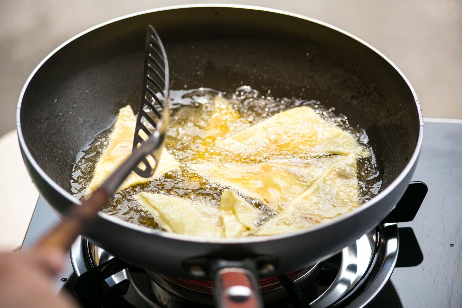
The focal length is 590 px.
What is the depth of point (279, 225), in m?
0.539
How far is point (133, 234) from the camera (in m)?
0.421
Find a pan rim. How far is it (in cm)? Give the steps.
Pixel: (204, 239)
Edge pixels: (16, 128), (421, 145)
Span in the image = sqrt((421 - 16)**2 + (145 - 128)**2) = 405 px
Real span ~ 30.4 cm
Distance = focal length * real span / span in the image = 590 * 30.4 / 405 = 44.3 cm
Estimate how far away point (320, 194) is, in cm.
58.7
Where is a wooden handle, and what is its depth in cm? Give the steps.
Pixel: (73, 222)
Edge pixels: (35, 248), (105, 193)
Span in the image = sqrt((105 - 35)**2 + (248 - 193)**2) = 89 px
Real span ~ 5.6 cm
Distance = focal length * real span / span in the image = 590 * 5.6 / 89 = 37.1 cm
